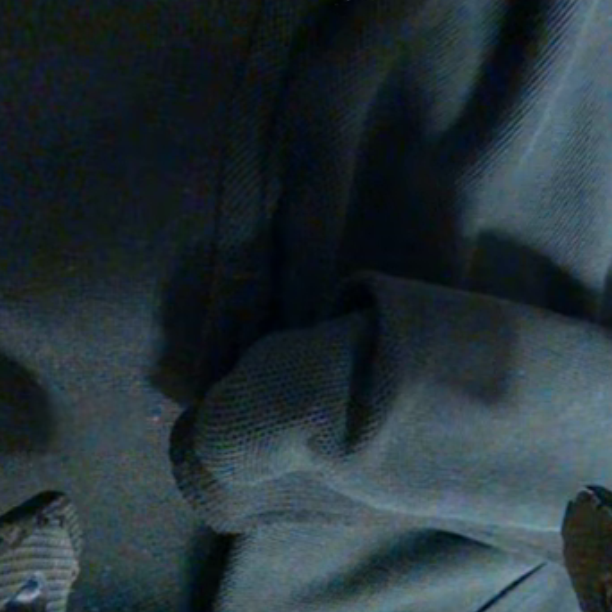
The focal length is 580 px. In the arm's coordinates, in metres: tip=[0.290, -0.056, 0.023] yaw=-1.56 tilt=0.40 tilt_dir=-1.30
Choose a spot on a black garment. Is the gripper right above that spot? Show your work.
Black garment: pixel (101, 176)
Going straight down, the gripper lands at: (294, 482)
Gap right in the picture ~ -0.026 m
Gap up in the picture ~ 0.052 m
Picture right, in the arm's axes = (cos(yaw), sin(yaw)) = (cos(-1.56), sin(-1.56)) = (0.011, -1.000)
Picture up, in the arm's axes = (-sin(yaw), cos(yaw)) = (1.000, 0.011)
Move = gap right * picture right + gap up * picture up = -0.026 * (0.011, -1.000) + 0.052 * (1.000, 0.011) = (0.052, 0.027) m
New position = tip + move = (0.290, -0.056) + (0.052, 0.027) = (0.342, -0.029) m
Length of the move = sqrt(0.052**2 + 0.027**2) = 0.059 m
Lined up (within 0.02 m)? 0.059 >= 0.02, so no
